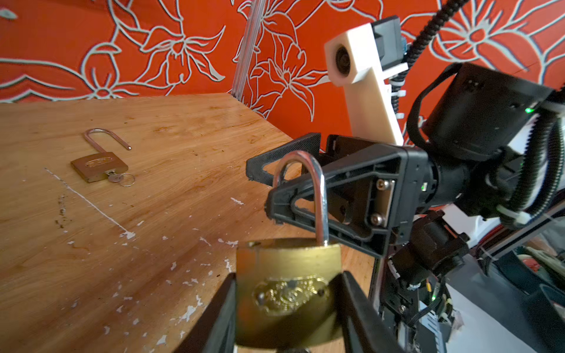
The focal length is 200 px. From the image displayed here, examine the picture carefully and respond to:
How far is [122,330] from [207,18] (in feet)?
2.357

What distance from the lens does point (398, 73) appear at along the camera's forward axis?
151 millimetres

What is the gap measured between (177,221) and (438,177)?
1.163 ft

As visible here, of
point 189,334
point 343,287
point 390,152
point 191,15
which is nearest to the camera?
point 189,334

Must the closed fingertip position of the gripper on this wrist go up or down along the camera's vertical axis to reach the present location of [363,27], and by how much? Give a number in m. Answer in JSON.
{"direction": "up", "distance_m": 0.138}

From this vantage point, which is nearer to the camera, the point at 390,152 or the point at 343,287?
the point at 343,287

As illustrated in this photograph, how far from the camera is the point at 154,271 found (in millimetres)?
260

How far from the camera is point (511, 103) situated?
13.8 centimetres

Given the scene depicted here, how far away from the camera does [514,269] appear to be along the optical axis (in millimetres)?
579

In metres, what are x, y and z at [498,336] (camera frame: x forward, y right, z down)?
(0.405, 0.433, 0.320)

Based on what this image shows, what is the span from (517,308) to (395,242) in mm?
683

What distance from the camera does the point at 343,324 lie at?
83 millimetres

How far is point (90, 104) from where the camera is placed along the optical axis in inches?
17.52

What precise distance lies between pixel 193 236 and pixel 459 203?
0.351 m

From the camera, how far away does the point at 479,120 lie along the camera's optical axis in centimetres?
15.1

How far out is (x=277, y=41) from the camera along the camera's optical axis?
2.401ft

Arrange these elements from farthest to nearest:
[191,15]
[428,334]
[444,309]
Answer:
1. [191,15]
2. [444,309]
3. [428,334]

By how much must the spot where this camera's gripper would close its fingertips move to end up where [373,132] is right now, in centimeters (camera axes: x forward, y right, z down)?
(6.8, 7.1, -7.9)

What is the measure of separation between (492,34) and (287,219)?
68.5 cm

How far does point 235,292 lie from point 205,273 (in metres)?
0.238

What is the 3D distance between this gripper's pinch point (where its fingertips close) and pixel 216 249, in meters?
0.256

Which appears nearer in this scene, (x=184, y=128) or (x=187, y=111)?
(x=184, y=128)

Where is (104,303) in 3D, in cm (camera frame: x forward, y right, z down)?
(22.0, -20.4, 13.9)

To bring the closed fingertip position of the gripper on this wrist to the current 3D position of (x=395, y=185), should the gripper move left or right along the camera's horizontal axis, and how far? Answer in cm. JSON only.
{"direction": "right", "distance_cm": 6.4}

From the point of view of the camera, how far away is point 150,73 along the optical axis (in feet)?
1.843

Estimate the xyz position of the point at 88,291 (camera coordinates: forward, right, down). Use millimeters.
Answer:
(222, -223, 128)

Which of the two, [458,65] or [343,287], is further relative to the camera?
[458,65]
